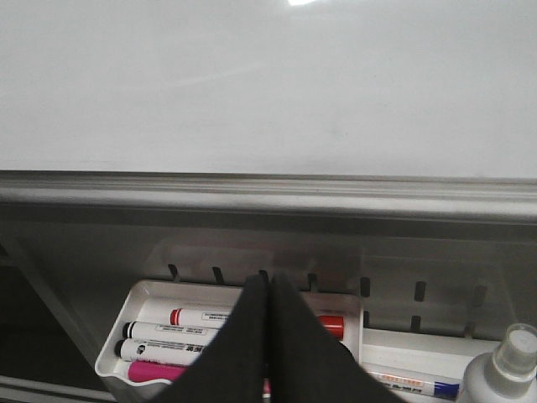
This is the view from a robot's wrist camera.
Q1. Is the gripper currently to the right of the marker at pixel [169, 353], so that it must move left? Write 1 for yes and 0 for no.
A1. 1

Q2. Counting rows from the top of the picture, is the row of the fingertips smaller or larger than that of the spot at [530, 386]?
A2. Smaller.

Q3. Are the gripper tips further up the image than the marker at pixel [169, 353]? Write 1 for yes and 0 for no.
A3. 1.

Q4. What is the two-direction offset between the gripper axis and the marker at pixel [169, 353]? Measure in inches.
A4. Left by 3.0in; down by 6.1in.

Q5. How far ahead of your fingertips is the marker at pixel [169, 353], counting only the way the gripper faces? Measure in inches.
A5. 6.1in.

